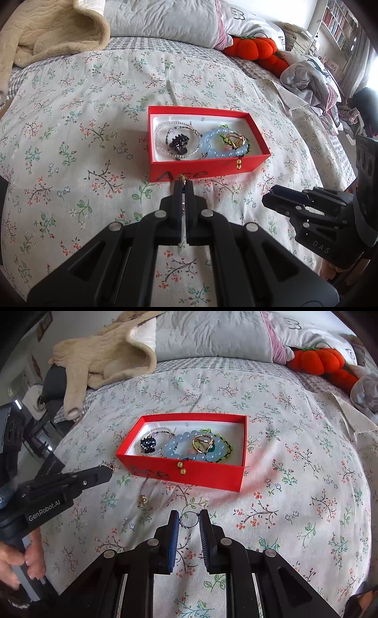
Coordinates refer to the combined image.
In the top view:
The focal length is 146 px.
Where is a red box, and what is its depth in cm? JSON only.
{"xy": [212, 169], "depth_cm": 18.9}
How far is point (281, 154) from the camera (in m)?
0.290
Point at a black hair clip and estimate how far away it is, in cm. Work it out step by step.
Location: (178, 143)
Edges: (175, 152), (186, 135)
Size in pixels = sqrt((186 - 175)**2 + (152 - 135)**2) = 20 px
True size ~ 2.4 cm
Distance = focal length * true size / size in pixels = 146 * 2.4 / 20 = 17.5 cm
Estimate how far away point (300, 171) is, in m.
0.273
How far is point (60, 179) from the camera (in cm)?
14.7
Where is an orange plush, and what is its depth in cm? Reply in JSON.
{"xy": [255, 48], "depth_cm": 57.3}
